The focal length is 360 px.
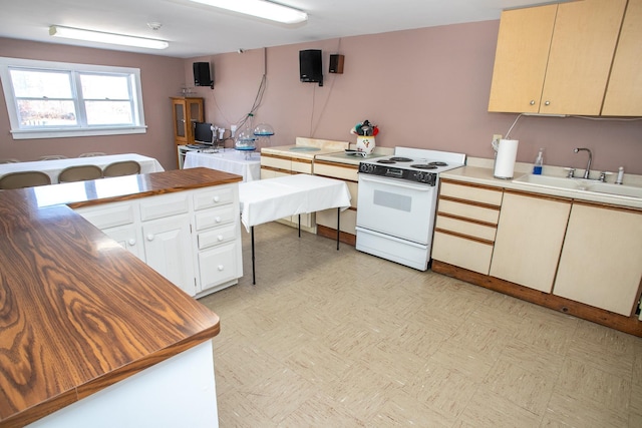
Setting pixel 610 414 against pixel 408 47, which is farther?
pixel 408 47

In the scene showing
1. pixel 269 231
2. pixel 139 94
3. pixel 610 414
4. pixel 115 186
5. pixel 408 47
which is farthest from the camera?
pixel 139 94

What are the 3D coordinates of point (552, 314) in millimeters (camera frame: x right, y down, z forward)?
(1749, 759, 2715)

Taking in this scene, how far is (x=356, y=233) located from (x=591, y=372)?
2.24m

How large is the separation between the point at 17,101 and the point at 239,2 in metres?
4.31

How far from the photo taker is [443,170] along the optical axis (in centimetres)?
320

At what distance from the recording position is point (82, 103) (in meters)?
5.62

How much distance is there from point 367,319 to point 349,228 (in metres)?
1.50

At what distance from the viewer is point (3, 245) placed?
1331mm

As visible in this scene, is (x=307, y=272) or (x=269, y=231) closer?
(x=307, y=272)

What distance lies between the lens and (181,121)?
6.50m

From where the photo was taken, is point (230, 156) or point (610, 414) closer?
point (610, 414)

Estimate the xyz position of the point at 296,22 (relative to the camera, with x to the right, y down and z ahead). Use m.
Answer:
(-0.22, -1.74, 3.26)

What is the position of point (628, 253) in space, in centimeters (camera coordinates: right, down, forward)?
(202, 26, 236)

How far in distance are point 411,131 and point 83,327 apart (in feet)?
11.7

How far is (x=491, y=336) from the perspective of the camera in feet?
7.94

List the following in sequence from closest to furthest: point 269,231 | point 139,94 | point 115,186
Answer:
point 115,186, point 269,231, point 139,94

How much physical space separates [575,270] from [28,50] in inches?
272

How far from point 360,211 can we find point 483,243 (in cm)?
121

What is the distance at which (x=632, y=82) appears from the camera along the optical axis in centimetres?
237

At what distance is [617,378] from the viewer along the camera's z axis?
2062 mm

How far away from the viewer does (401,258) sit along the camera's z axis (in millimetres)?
3455

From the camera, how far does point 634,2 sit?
2271 millimetres
